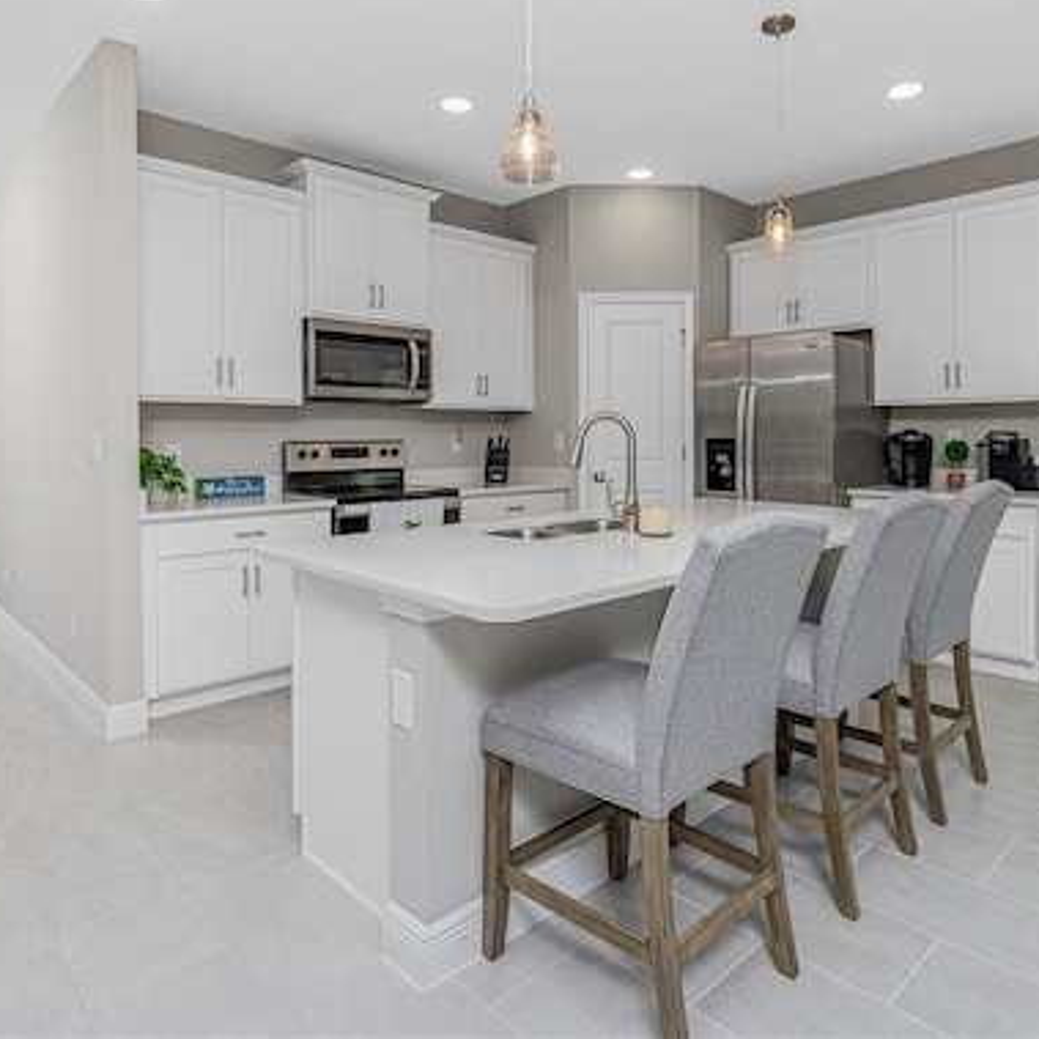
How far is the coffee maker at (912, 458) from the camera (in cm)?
457.8
